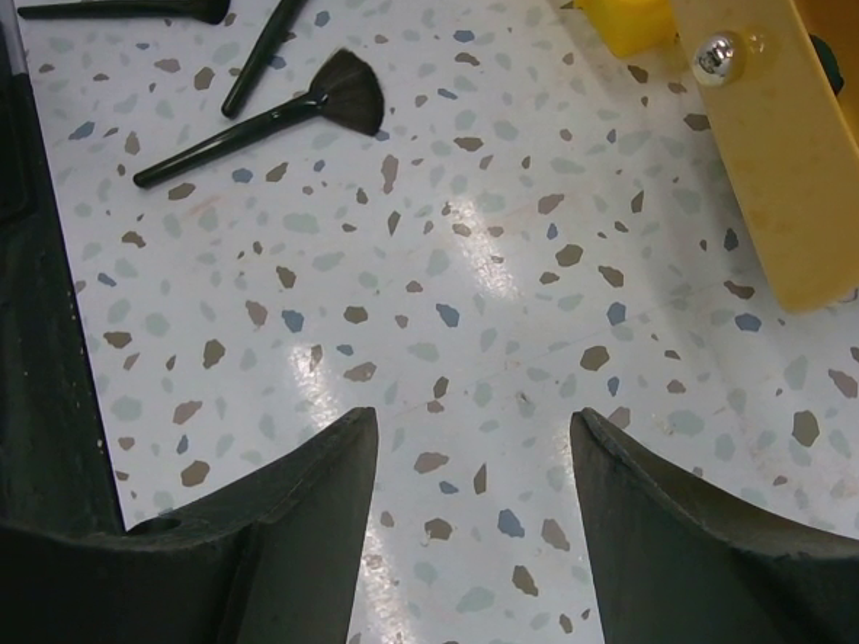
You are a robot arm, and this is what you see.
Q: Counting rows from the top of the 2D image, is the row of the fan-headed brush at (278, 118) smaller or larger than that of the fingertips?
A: Smaller.
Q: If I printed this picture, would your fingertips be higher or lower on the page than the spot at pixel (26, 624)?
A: Higher.
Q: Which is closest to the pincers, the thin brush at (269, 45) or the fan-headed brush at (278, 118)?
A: The fan-headed brush.
